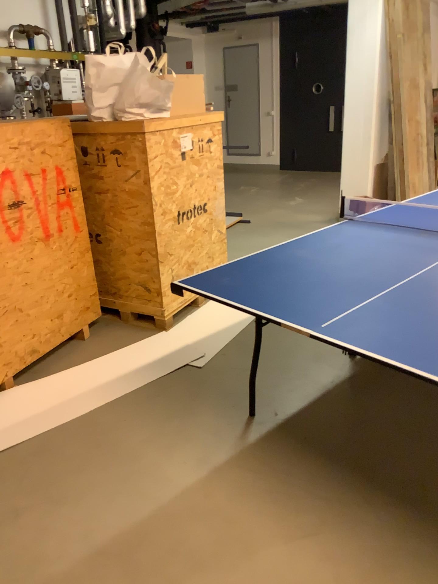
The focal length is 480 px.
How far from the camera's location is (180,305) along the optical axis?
3.51 metres

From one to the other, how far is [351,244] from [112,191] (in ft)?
5.25

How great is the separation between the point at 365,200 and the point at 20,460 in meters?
2.35

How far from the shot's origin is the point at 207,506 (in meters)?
1.88

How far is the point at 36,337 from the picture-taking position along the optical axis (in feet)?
9.34

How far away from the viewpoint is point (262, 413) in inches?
94.9

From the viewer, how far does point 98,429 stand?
7.77 ft

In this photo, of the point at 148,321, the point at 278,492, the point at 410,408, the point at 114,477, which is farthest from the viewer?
the point at 148,321

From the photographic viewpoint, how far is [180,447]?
221 cm

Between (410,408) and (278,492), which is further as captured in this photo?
(410,408)

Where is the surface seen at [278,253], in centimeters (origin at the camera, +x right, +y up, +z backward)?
(30, 16, -237)

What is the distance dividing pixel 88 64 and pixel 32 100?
199 cm

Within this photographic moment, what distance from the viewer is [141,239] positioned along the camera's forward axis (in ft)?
10.4

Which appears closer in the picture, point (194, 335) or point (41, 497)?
point (41, 497)

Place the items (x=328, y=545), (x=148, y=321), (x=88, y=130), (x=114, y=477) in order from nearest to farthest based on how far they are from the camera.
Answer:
(x=328, y=545), (x=114, y=477), (x=88, y=130), (x=148, y=321)

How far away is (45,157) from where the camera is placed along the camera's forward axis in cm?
272

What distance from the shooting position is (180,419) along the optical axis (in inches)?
94.7

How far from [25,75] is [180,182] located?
238 cm

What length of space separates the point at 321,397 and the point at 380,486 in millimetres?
637

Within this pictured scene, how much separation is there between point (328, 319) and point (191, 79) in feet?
7.79

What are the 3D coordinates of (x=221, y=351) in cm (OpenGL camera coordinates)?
(2, -41, -303)

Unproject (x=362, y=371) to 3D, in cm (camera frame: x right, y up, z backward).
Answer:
(82, -49, -272)
